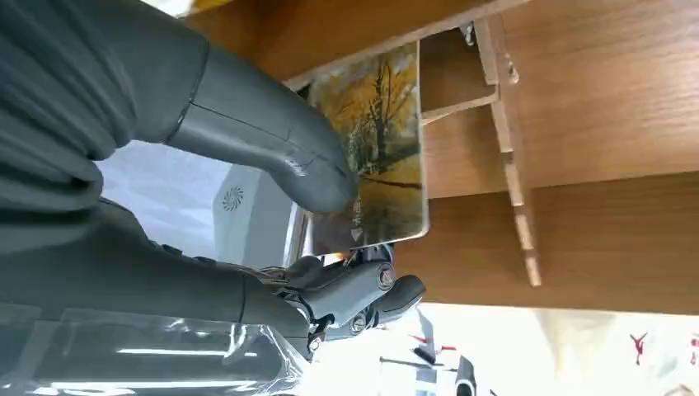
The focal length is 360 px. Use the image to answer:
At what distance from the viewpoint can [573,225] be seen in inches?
7.12

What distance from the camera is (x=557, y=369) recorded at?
21.83 inches

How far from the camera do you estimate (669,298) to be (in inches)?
5.91

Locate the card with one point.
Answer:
[382, 148]

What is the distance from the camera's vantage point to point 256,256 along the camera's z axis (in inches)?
45.12

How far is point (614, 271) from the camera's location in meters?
0.164
